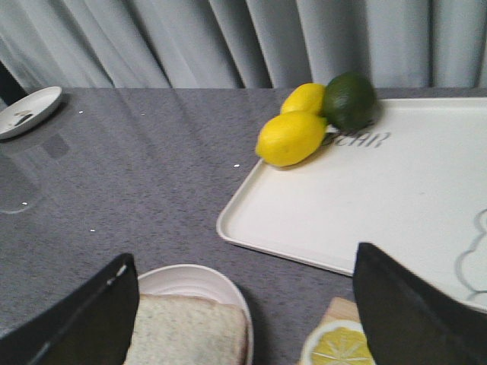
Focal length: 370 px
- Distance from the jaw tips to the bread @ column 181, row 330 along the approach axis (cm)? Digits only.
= 14.4
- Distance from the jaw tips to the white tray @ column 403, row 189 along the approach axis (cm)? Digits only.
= 26.5
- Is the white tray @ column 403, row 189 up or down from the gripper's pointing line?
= down
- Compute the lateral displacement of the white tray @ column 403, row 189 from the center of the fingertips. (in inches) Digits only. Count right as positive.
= 6.5
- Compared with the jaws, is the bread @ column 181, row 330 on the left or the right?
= left
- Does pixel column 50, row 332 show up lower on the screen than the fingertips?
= yes
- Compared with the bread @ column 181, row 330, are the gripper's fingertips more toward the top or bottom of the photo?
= top
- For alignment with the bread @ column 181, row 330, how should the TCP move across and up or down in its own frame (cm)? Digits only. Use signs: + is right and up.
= [-5.3, -15.6]
